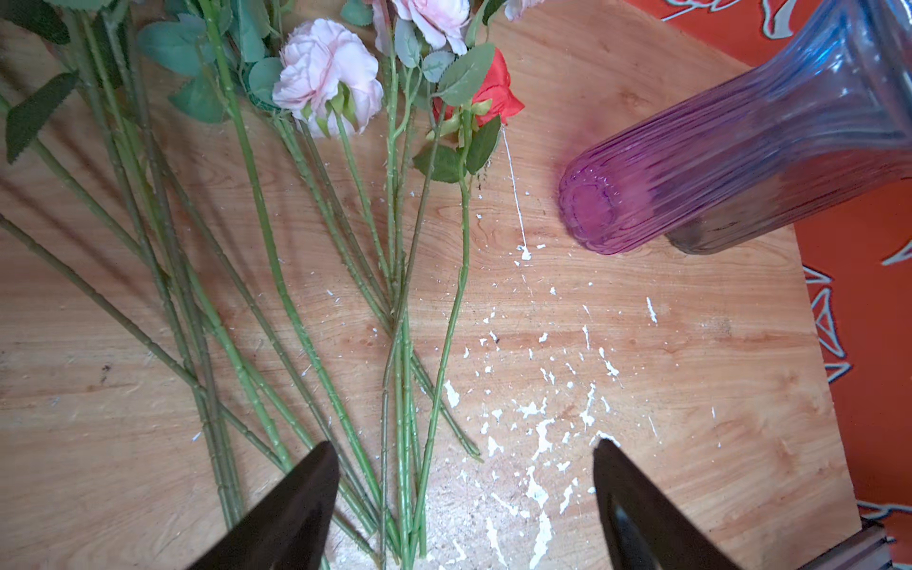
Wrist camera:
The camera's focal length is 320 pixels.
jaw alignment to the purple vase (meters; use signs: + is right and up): [+0.183, +0.053]
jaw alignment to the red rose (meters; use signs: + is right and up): [+0.030, +0.095]
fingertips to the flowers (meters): 0.226
